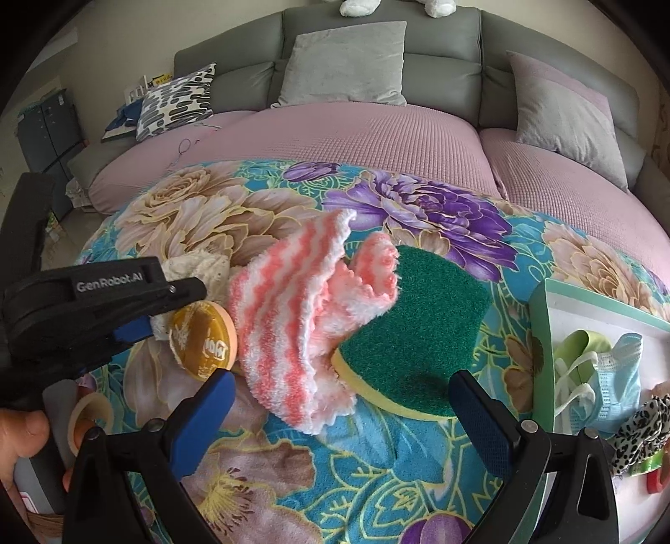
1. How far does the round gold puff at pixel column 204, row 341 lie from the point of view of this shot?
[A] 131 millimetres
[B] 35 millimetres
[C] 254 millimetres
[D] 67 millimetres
[A] 131 millimetres
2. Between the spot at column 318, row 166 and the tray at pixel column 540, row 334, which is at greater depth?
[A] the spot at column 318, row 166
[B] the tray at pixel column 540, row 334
[A] the spot at column 318, row 166
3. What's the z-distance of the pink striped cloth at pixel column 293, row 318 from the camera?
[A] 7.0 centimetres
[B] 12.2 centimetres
[B] 12.2 centimetres
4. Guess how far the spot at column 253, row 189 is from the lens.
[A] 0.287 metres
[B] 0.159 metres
[A] 0.287 metres
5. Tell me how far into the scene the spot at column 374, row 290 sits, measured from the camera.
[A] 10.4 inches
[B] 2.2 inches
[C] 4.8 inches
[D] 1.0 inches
[C] 4.8 inches
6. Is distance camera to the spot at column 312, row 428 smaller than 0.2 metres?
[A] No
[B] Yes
[B] Yes
